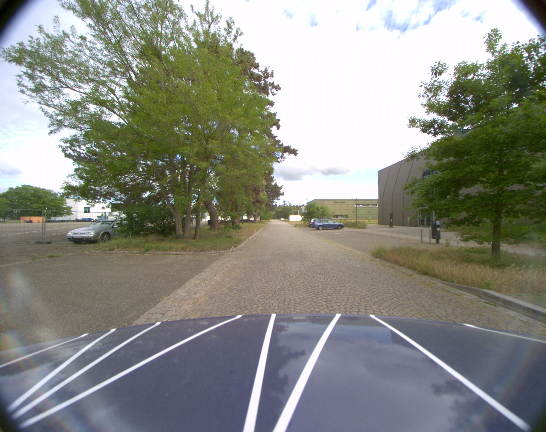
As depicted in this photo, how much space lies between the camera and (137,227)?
12.1 metres

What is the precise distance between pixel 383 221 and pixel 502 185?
31943mm

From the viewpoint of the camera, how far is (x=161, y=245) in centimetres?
1006

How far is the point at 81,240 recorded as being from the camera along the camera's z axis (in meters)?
10.7

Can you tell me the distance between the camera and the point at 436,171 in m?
6.49

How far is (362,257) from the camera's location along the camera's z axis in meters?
9.16

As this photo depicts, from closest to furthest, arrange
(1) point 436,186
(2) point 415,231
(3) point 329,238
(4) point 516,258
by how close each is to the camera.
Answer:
(1) point 436,186 → (4) point 516,258 → (3) point 329,238 → (2) point 415,231

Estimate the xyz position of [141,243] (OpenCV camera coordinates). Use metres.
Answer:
(-6.30, 1.22, 9.10)

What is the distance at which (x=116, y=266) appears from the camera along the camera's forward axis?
6704 millimetres

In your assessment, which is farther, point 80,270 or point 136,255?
point 136,255

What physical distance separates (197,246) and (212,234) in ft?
22.6

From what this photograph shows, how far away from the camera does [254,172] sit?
7.74m

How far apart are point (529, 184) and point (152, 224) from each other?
14740 millimetres

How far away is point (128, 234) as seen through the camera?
35.8ft

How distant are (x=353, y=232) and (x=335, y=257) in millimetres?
15293

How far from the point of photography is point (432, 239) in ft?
37.2

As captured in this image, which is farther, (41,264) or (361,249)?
(361,249)

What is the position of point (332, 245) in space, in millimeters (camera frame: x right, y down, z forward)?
(3919, 1809, 12754)

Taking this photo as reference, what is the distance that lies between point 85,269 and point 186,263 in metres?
3.07

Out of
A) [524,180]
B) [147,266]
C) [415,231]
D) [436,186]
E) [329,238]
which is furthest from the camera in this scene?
[415,231]

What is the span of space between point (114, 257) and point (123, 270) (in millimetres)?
3025

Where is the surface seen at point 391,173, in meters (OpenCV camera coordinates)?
(19.38, -7.42, 31.59)

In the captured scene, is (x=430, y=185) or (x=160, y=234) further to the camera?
(x=160, y=234)
